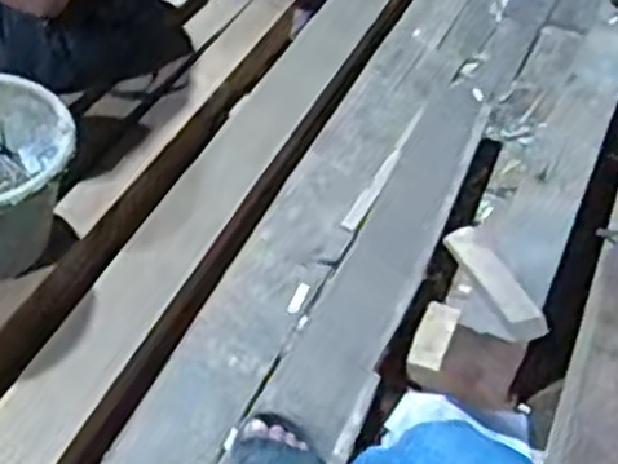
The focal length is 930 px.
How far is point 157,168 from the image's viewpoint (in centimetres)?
153.0

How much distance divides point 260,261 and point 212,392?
0.25m

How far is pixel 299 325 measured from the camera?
1.43 metres

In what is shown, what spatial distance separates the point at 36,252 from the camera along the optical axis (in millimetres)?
1310

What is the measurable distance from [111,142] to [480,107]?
2.406 ft

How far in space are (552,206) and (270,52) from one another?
72.9 cm

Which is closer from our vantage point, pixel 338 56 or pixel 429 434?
pixel 429 434

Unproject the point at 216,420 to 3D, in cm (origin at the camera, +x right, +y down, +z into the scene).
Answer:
(-13.1, 26.1, 132.0)

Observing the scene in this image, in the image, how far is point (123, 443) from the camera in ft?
4.15

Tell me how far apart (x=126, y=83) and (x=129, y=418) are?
59.8 cm

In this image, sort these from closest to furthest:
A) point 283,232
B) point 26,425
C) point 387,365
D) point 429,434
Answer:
point 429,434 < point 26,425 < point 387,365 < point 283,232

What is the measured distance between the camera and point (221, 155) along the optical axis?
5.325ft

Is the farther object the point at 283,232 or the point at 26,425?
the point at 283,232

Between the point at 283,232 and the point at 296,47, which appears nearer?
the point at 283,232

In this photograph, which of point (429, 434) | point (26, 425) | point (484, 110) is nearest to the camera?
point (429, 434)

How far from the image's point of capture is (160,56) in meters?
1.63

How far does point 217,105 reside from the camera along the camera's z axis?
1718 mm

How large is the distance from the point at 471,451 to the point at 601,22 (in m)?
1.50

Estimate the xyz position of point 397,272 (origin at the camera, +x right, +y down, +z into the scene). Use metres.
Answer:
(0.129, 0.057, 1.392)

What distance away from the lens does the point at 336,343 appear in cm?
130.7

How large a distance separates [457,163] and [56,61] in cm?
69.6

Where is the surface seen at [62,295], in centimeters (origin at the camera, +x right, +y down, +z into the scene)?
(-35.3, 9.0, 132.2)

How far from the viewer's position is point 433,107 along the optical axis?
1.85m
